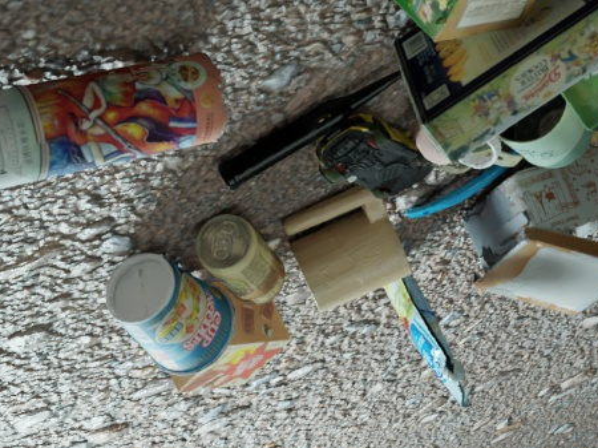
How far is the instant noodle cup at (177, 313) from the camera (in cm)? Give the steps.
Edges: (122, 261), (215, 361)
True size ≈ 12.9 cm
Size in pixels = √((215 - 122)² + (361 - 261)²) = 137 px
Focal length ≈ 1220 px
Distance from the camera = focal length × true size / size in pixels = 1220 × 12.9 / 137 = 114.9 cm
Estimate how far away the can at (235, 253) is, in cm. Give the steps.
Edges: (203, 223), (277, 295)
True size ≈ 10.0 cm
Size in pixels = √((277 - 203)² + (295 - 223)²) = 103 px
Distance from the camera = focal length × true size / size in pixels = 1220 × 10.0 / 103 = 118.4 cm
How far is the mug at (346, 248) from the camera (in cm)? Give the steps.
Edges: (299, 268), (393, 225)
True size ≈ 10.5 cm
Size in pixels = √((393 - 299)² + (268 - 225)²) = 103 px
Distance from the camera = focal length × true size / size in pixels = 1220 × 10.5 / 103 = 124.4 cm
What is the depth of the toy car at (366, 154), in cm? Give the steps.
Edges: (318, 163), (431, 163)
True size ≈ 10.6 cm
Size in pixels = 431 - 318 = 113 px
Distance from the camera = focal length × true size / size in pixels = 1220 × 10.6 / 113 = 114.4 cm
